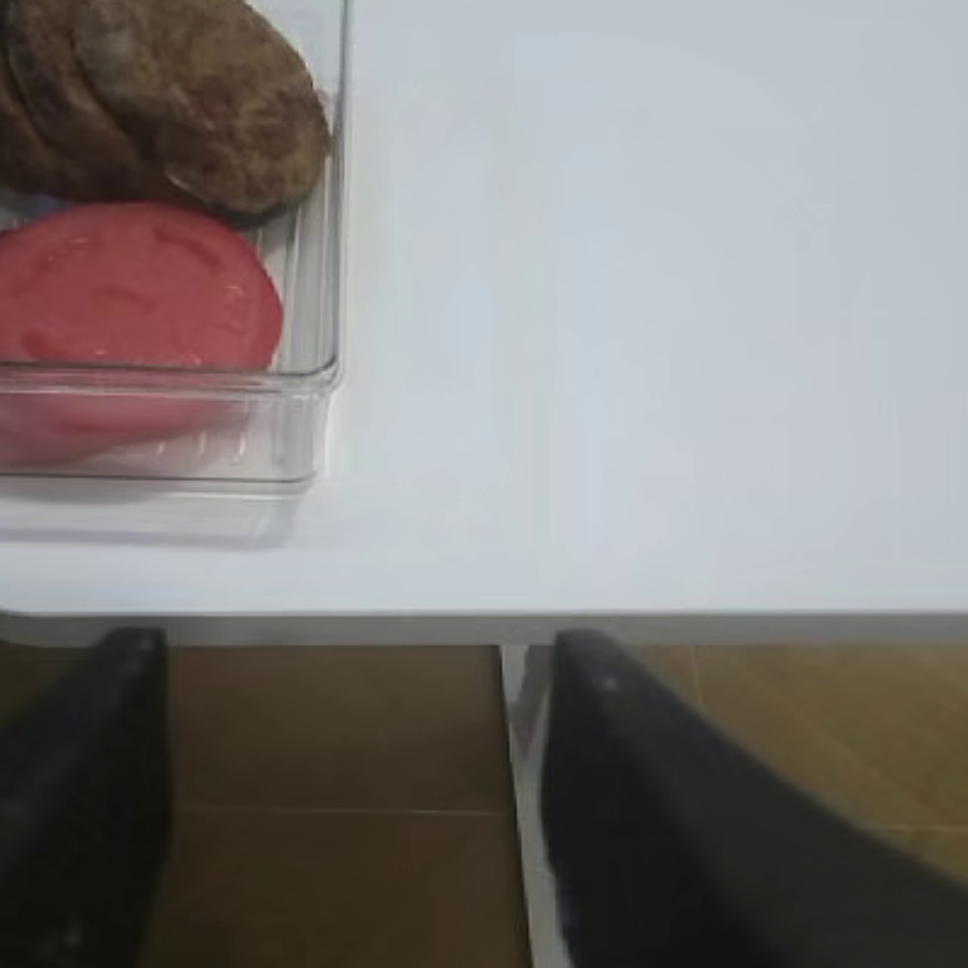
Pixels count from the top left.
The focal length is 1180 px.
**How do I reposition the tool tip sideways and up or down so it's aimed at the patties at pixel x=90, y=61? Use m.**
left: 0.075 m; up: 0.052 m

